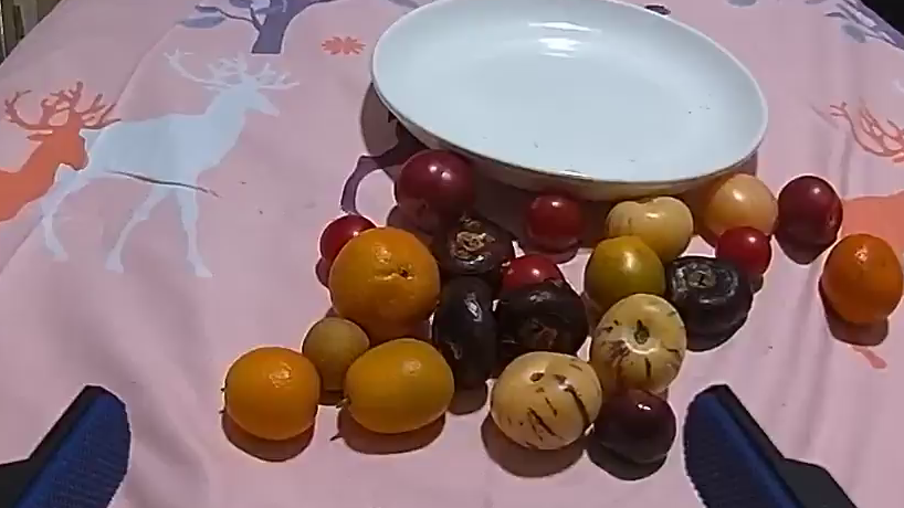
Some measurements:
spatial distance the small orange at x=865, y=277 to the white plate at x=601, y=97 = 22 centimeters.
width of the larger orange at x=380, y=277 in scene = 4 centimeters.
viewer distance to the small orange at x=865, y=277 = 27 centimeters.
